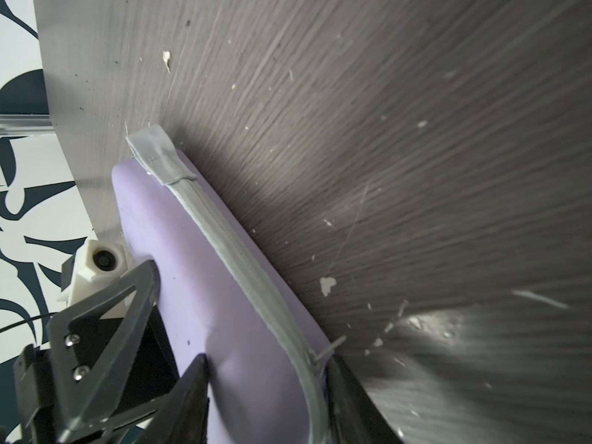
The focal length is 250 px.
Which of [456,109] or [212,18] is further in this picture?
[212,18]

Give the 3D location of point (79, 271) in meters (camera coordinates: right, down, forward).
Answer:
(-0.168, 0.036, 0.179)

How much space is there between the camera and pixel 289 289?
0.116 metres

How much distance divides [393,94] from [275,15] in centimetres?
5.2

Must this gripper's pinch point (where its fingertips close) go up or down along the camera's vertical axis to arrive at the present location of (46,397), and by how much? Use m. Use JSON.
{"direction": "down", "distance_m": 0.038}

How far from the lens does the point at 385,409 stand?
10.5cm

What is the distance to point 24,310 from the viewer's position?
46.4 cm

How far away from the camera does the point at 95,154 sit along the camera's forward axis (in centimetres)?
35.3

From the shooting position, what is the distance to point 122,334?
12.5 cm

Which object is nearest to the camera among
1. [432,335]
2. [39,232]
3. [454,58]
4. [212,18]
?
[454,58]

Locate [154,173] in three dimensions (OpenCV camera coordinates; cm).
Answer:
(-7.3, -2.3, 12.2)

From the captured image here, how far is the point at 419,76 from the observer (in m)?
0.067

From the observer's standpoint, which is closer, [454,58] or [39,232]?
[454,58]

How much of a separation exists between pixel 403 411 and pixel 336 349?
31 millimetres

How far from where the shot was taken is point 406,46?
6.7 centimetres

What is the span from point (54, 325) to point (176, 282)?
0.100 meters

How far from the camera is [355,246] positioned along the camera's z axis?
9.4 cm

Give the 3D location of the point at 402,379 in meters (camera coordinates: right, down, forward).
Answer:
(0.039, 0.055, 0.096)

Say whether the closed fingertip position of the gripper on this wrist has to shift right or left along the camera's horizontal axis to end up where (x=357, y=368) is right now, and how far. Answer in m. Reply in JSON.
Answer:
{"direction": "right", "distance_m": 0.033}

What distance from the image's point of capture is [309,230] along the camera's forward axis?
0.349 ft

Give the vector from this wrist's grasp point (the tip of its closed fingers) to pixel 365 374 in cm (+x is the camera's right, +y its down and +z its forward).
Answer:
(3.6, 0.9, 1.3)

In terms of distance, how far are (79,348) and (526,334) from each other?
19.8 cm

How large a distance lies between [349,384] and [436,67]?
3.32 inches

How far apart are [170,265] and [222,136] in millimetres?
66

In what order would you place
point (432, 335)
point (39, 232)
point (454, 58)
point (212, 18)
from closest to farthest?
point (454, 58)
point (432, 335)
point (212, 18)
point (39, 232)

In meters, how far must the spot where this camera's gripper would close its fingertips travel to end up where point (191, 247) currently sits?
0.058
